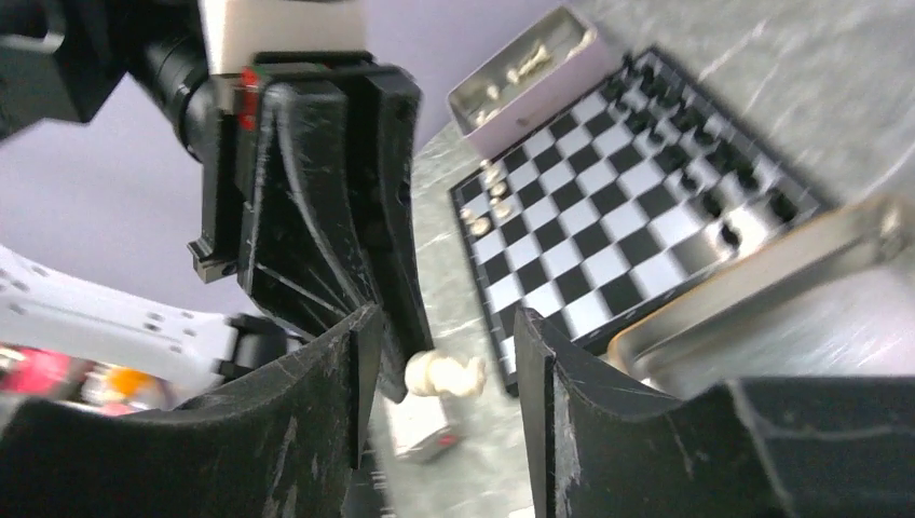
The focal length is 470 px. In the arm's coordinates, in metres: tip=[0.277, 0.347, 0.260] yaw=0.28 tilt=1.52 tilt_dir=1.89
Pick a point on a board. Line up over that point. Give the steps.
Board: pixel (640, 193)
Spot straight below the gripper: (665, 462)
Gap right in the picture ≈ 0.033 m (measured parallel to the ground, though from here the point appears left of the landing spot)
Gap up in the picture ≈ 0.217 m
Picture right, in the arm's axes = (cos(yaw), sin(yaw)) = (cos(0.28), sin(0.28)) = (0.961, 0.276)
Picture up, in the arm's axes = (-sin(yaw), cos(yaw)) = (-0.276, 0.961)
Move = gap right × picture right + gap up × picture up = 0.033 × (0.961, 0.276) + 0.217 × (-0.276, 0.961) = (-0.028, 0.218) m
Goal = tip + move = (0.277, 0.347) + (-0.028, 0.218) = (0.249, 0.565) m
Length of the move = √((-0.028)² + 0.218²) = 0.220 m
Already lined up (within 0.02 m)? 0.220 ≥ 0.02, so no
